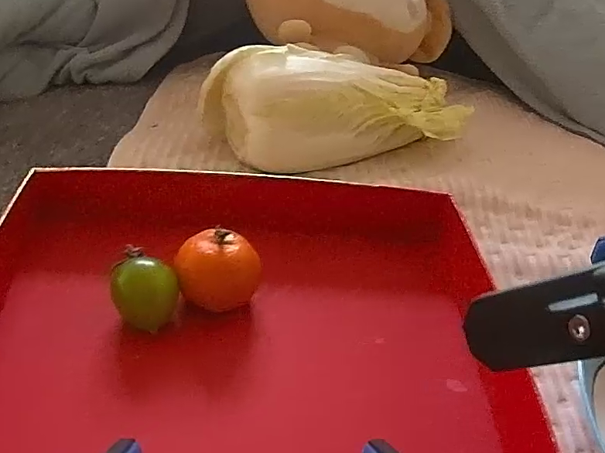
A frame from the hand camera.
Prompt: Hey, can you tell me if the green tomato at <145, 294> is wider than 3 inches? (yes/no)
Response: no

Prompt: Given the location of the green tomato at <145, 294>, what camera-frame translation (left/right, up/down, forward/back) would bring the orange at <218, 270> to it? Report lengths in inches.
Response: left 1.2 inches, down 0.4 inches and back 0.4 inches

